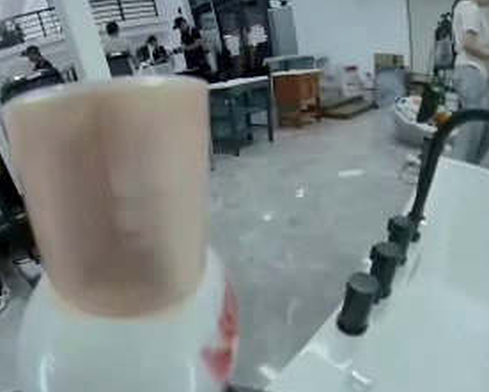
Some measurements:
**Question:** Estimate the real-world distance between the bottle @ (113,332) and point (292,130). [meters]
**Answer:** 3.99 meters

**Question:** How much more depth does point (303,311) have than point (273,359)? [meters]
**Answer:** 0.21 meters

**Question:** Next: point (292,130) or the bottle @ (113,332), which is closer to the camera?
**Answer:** The bottle @ (113,332)

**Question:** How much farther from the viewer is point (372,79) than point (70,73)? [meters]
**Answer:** 2.67 meters

